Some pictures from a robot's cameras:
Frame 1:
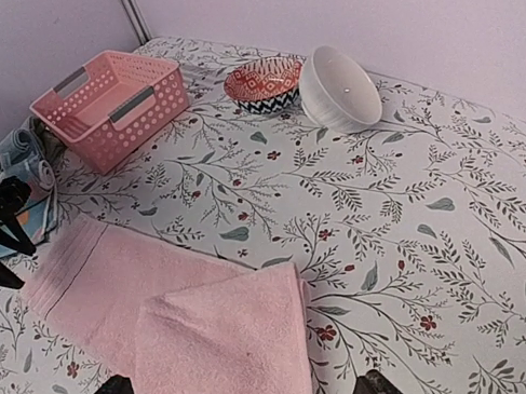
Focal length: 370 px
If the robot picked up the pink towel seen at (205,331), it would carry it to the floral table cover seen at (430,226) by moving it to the right in the frame.
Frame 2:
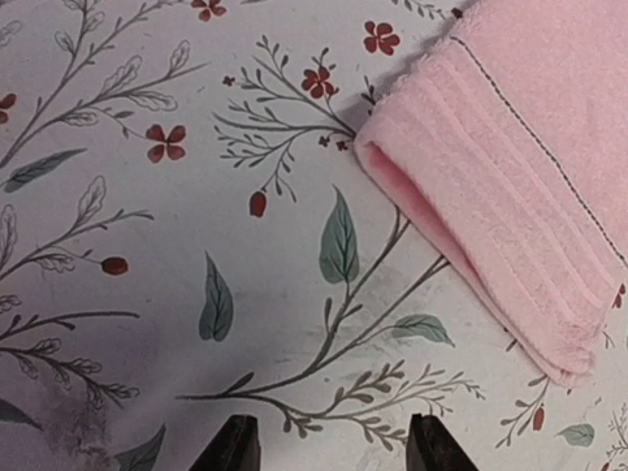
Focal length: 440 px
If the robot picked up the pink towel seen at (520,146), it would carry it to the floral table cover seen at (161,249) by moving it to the left in the frame.
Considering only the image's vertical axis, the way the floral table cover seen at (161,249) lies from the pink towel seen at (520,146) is down.
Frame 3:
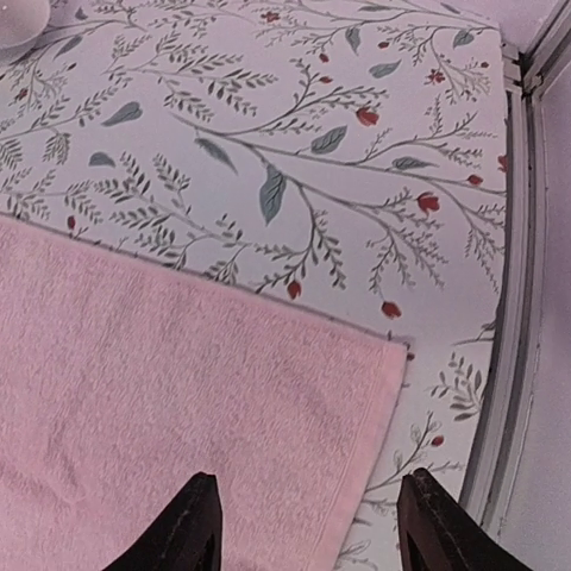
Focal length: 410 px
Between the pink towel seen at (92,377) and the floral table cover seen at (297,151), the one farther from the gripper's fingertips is the floral table cover.
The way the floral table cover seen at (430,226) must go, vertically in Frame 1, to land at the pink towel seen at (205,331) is down.
